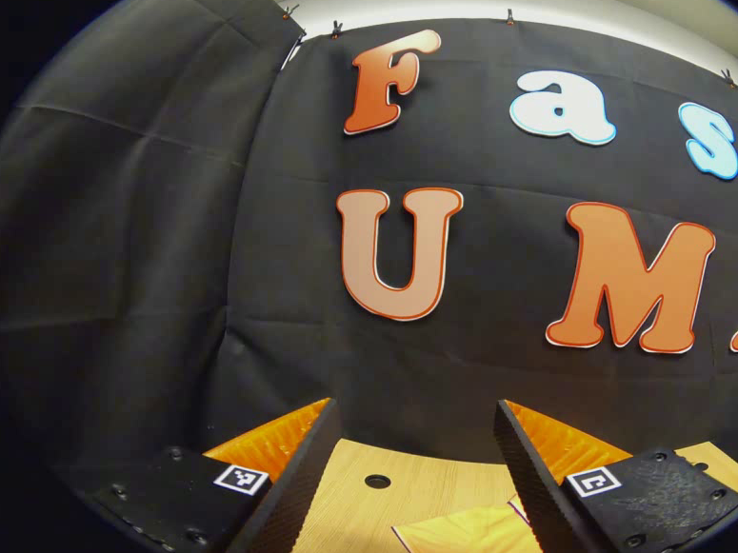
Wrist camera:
In camera coordinates, the point at (x=384, y=272) has a depth of 682 mm.
Looking through the camera, the point at (x=273, y=178) is about 718 mm away.
Between the point at (x=665, y=155) and the point at (x=504, y=66), the one that comes first in depth is the point at (x=665, y=155).
The camera is separated from the point at (x=626, y=333) by 429 mm.
The point at (x=504, y=66) lies at a distance from the point at (x=384, y=272) of about 649 mm.
A straight line from the point at (x=273, y=178) to the point at (x=534, y=112) would be 642 mm long.
